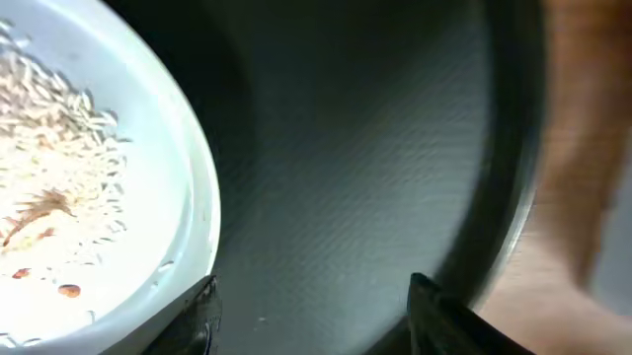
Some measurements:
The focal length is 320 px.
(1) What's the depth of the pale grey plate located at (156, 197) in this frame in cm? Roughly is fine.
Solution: 15
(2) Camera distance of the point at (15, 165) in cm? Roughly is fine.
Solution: 13
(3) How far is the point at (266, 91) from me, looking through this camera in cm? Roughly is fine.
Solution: 15
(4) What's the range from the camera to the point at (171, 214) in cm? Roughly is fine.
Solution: 15
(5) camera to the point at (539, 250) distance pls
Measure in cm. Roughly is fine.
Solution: 23
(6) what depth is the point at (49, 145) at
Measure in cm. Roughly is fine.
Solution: 13
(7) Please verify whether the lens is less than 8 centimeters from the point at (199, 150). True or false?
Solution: false
